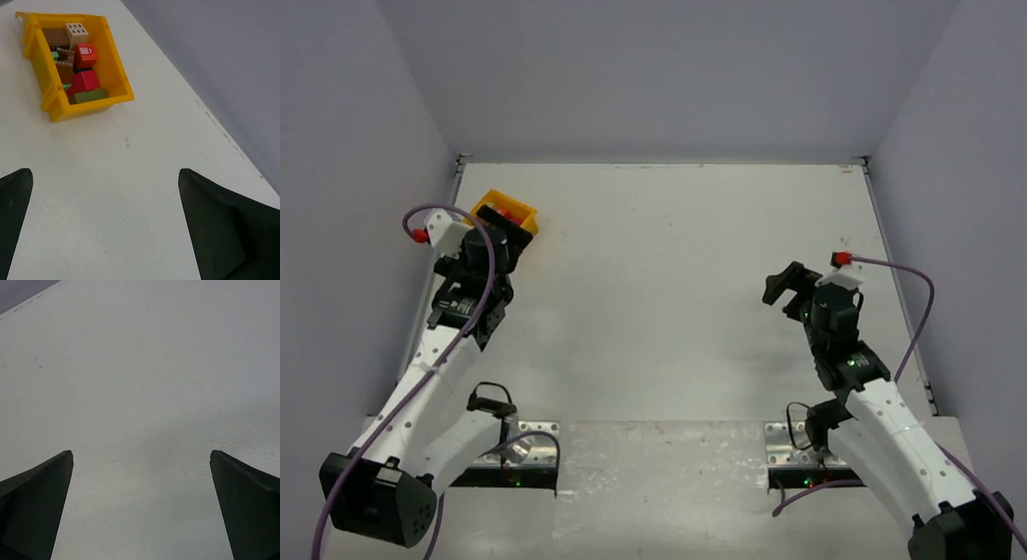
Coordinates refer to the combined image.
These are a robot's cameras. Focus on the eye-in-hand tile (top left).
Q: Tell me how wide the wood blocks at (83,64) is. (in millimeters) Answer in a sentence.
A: The wood blocks at (83,64) measures 37 millimeters across.
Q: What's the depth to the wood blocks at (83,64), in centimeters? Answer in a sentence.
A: The estimated depth of the wood blocks at (83,64) from the camera is 39 centimeters.
